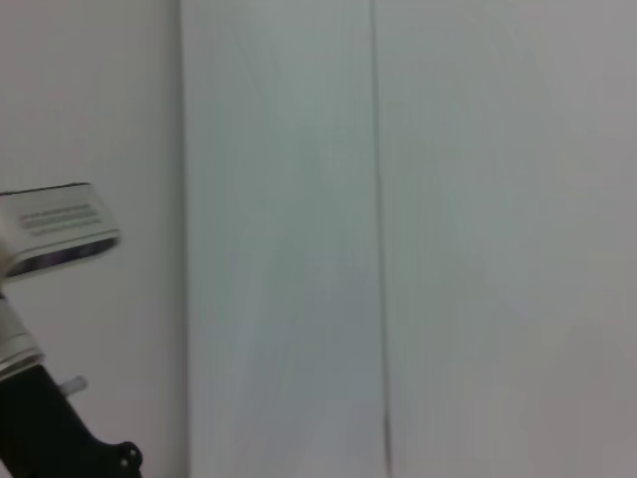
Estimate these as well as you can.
Question: Please determine how far apart the surface at (532, 420) and the surface at (341, 91) are. Report lengths in centimetres.
Answer: 39.3 centimeters

Question: Length of the straight line joining the surface at (298, 22) and the surface at (87, 372) (centimetres)?
Answer: 53.4 centimeters

Question: How far away from the viewer does the surface at (532, 420) sit (centimetres)?
Answer: 58.0 centimeters

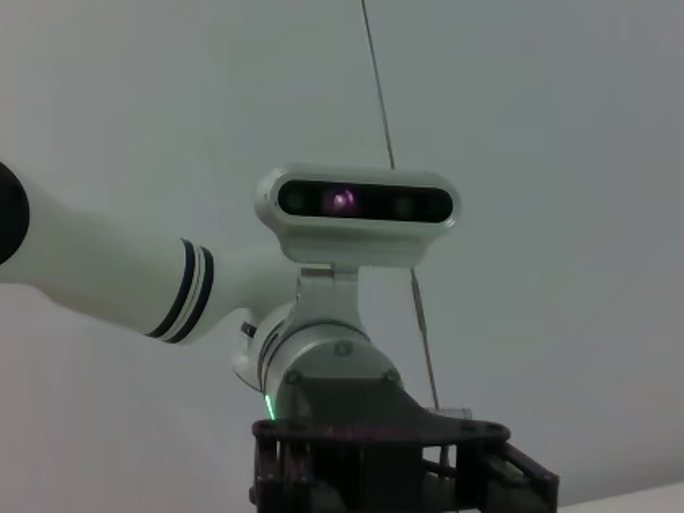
Question: Please determine how far apart the surface at (31, 308) and the surface at (618, 204) are. Report lengths in centimetres.
Answer: 49.7 centimeters

Question: Length of the straight line joining the surface at (23, 83) and the surface at (8, 274) (centimetres)?
Answer: 37.5 centimeters

Question: How far away from the viewer does the surface at (463, 209) sit (centimetres)?
Answer: 83.3 centimeters

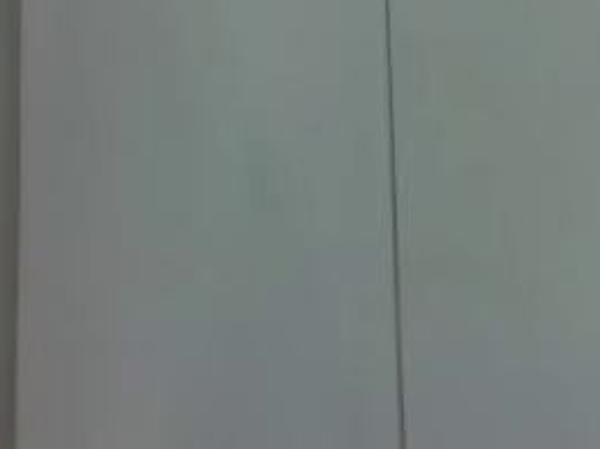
Question: Please determine how far apart the surface at (302, 26) and the surface at (306, 112) are. Report lengths in centimetres.
Answer: 5.6 centimeters

Question: Length of the straight line joining the surface at (110, 124) and the surface at (128, 354) (centimetres)?
Answer: 16.8 centimeters

Question: How far away from the viewer does the surface at (110, 124) sit (centimetres)?
Answer: 100.9 centimeters

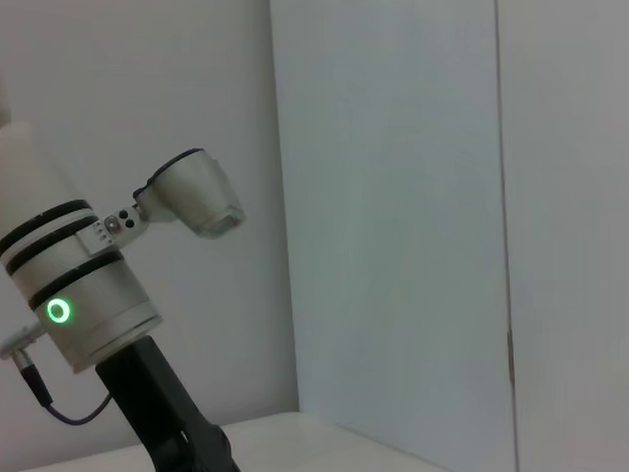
Question: Please determine how far apart the surface at (89, 106) and the surface at (185, 301) are. Report lengths in centimetres.
Answer: 26.1 centimeters

Question: Length of the straight line joining the surface at (622, 147) and the surface at (106, 211) (centimetres)?
Answer: 59.5 centimeters

Question: How far away from the viewer does the surface at (106, 211) sit (centimetres)?
Answer: 91.6 centimeters

